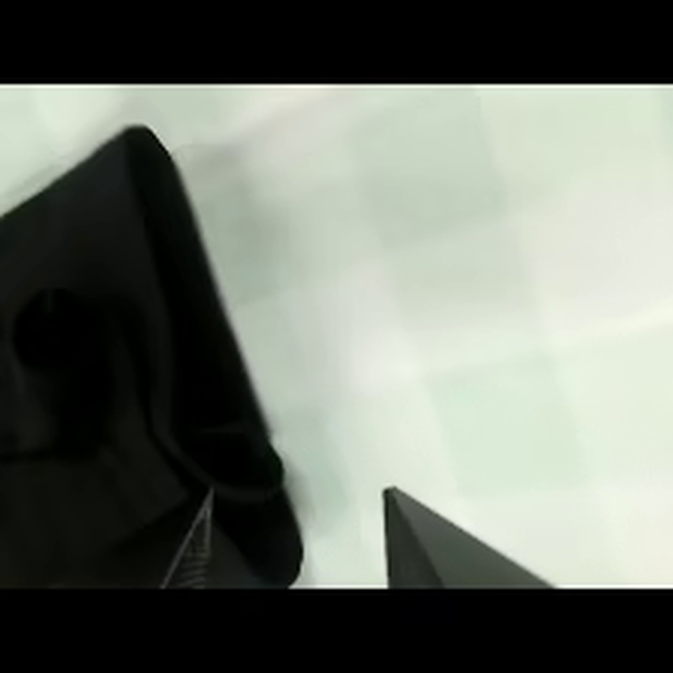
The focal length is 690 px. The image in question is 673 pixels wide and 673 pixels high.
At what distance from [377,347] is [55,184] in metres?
0.15

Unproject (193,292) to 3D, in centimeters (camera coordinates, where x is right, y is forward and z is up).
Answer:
(-3.9, 27.0, 3.2)

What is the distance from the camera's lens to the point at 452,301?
8.81 inches

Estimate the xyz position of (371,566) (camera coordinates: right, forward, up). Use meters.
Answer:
(0.031, 0.270, -0.075)

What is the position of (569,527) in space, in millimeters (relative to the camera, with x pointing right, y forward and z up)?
(90, 224, -50)

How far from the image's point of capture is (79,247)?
28.7cm

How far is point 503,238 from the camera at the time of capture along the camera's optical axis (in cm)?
21.0

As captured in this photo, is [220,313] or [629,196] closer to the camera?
[629,196]

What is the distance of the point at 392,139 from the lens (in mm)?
219

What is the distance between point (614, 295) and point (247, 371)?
0.446 ft

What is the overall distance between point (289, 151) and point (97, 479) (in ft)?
0.58

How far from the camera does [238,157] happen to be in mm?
249

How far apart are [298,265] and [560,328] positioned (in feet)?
0.30

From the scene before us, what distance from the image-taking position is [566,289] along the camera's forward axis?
0.673ft

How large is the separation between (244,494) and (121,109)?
0.16m

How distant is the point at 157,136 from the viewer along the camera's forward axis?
0.867 ft

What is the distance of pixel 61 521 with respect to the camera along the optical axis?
343mm

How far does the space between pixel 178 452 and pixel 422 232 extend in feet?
0.45

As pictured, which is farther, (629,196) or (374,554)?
(374,554)

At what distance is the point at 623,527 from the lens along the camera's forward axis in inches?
8.49
